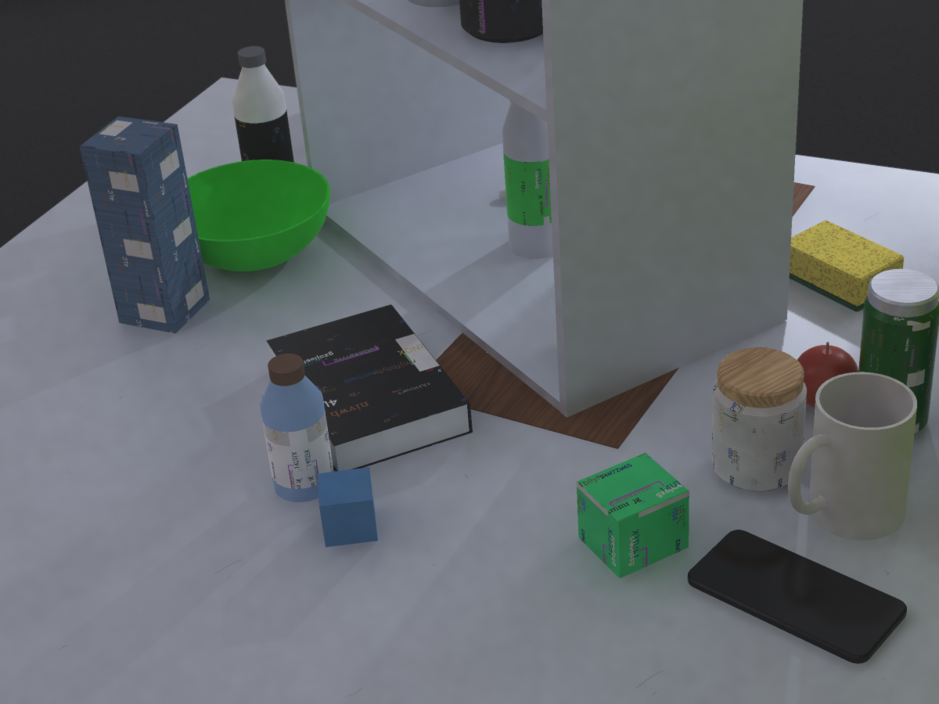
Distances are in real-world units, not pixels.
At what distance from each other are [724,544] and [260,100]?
0.787m

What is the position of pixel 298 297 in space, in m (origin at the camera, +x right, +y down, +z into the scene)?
(-0.180, -0.057, 1.701)

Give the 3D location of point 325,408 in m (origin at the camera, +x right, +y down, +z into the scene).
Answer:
(-0.131, 0.052, 1.471)

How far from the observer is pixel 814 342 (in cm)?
156.7

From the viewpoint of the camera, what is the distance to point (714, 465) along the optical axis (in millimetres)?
1400

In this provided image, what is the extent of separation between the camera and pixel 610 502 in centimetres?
129.0

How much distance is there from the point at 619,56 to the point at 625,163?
101 mm

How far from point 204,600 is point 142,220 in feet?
1.451

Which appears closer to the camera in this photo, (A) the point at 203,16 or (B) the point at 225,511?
(B) the point at 225,511

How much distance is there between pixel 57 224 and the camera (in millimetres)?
1874

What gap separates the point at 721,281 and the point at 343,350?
1.198 ft

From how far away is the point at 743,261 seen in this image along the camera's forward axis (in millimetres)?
1527

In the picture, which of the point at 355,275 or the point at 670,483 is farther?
the point at 355,275

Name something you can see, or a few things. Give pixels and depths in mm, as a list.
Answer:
- box (633, 515): 1277 mm

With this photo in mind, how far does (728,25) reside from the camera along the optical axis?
138.1 centimetres

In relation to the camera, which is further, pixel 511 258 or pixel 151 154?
pixel 511 258

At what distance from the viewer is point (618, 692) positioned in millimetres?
1202

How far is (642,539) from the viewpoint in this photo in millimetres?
1296
